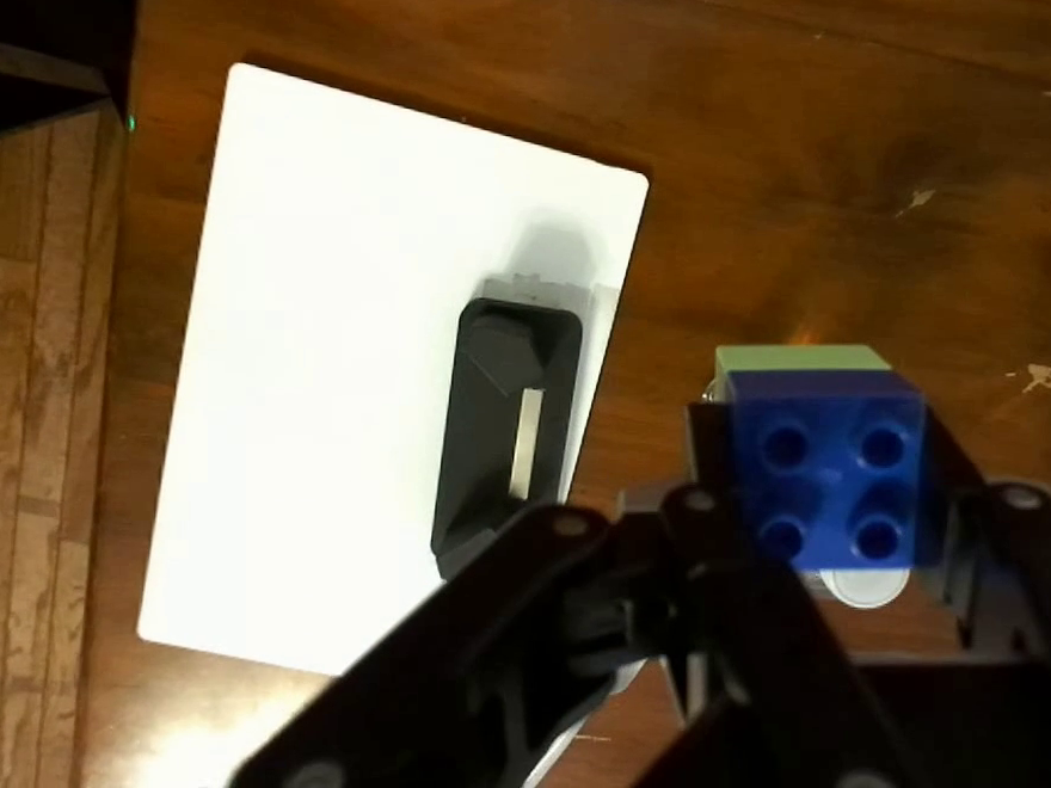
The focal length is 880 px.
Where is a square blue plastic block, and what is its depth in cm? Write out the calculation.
Location: (824, 422)
Edge pixels: (825, 370), (828, 568)
Span in pixels = √((828 − 825)² + (568 − 370)²) = 198 px
Real span ≈ 3.4 cm
Depth = focal length × real span / span in pixels = 880 × 3.4 / 198 = 15.1 cm
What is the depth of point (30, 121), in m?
1.063
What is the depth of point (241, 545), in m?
0.461
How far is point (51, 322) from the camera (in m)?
1.216
